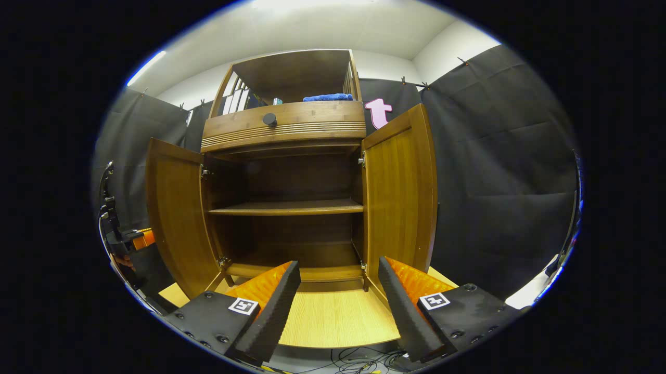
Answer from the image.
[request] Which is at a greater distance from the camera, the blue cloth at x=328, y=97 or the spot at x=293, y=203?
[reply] the spot at x=293, y=203
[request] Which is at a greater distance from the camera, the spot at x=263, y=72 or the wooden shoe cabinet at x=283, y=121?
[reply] the spot at x=263, y=72
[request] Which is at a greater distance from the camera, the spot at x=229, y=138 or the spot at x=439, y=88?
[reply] the spot at x=439, y=88
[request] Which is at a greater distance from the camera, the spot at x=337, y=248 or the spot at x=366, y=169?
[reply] the spot at x=337, y=248
